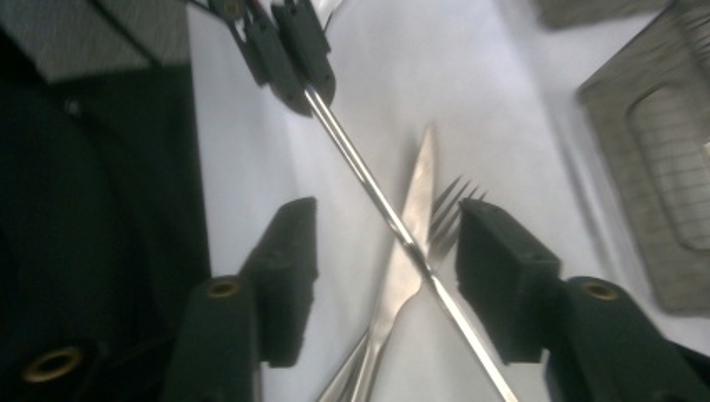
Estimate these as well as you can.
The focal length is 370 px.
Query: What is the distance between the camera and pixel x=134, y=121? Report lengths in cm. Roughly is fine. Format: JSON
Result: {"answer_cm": 30}
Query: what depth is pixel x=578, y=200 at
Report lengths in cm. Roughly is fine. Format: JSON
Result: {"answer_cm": 22}
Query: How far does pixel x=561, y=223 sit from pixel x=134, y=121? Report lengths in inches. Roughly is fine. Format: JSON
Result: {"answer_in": 13}
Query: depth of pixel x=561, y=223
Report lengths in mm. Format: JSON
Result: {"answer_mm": 218}
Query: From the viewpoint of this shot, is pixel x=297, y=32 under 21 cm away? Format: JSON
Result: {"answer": true}
